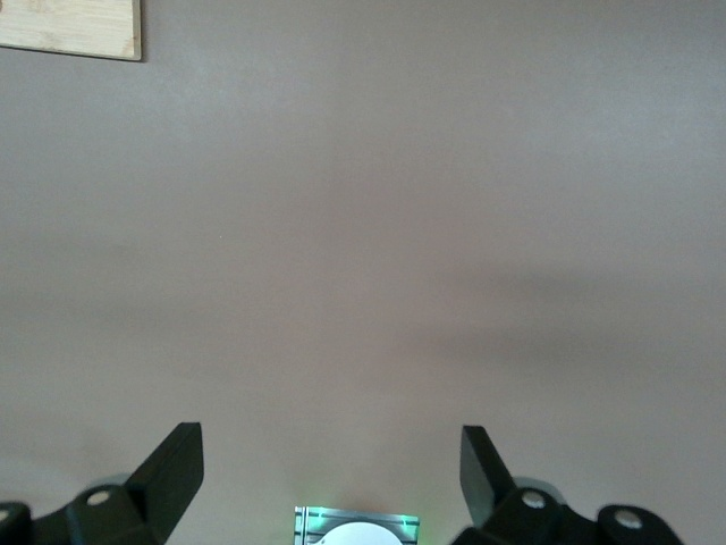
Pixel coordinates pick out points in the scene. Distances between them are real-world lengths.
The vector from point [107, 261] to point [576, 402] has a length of 0.675 meters.
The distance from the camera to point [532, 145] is 0.531 meters.
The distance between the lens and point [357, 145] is 0.536 meters.
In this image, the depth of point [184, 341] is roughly 0.609 meters.
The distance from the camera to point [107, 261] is 0.582 meters.
